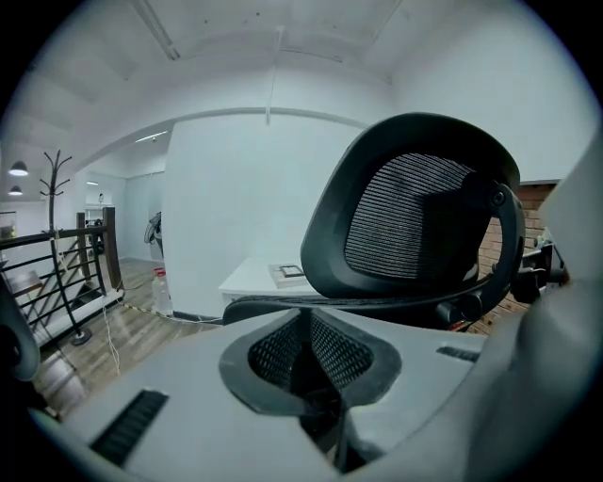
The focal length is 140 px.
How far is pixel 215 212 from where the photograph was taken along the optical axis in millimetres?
1146

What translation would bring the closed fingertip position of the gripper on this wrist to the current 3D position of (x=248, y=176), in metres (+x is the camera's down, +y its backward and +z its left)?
(-0.608, -1.038, 0.487)

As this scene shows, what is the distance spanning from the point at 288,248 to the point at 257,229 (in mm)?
323

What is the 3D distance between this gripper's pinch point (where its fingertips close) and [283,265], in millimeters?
833

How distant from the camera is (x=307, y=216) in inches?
49.73

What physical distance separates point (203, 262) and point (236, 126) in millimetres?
1326

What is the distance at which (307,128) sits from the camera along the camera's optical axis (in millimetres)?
1157

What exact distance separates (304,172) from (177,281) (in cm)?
166.3

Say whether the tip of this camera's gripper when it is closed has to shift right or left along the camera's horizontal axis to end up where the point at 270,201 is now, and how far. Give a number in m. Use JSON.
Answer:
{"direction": "left", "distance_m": 0.287}

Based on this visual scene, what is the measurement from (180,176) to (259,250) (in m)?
1.070

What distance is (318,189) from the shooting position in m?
1.246

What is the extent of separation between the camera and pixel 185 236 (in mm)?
1127

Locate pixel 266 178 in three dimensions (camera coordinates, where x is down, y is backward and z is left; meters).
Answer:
(-0.536, -1.172, 0.322)

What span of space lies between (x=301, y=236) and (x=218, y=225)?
76.4cm

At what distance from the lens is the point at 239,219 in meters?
1.185

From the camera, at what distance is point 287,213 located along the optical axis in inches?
48.62

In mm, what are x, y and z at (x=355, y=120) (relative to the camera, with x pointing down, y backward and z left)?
(-1225, -1171, -543)

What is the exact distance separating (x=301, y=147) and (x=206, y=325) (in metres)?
2.050

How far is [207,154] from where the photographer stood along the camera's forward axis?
1065mm

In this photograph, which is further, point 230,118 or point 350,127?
point 350,127

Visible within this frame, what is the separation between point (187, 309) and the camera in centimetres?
120.6

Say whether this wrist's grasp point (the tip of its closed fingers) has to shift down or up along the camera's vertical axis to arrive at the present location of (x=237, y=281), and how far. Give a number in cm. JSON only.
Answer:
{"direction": "down", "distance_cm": 18.0}

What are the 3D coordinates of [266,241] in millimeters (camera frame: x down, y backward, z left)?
(17, -1240, 326)
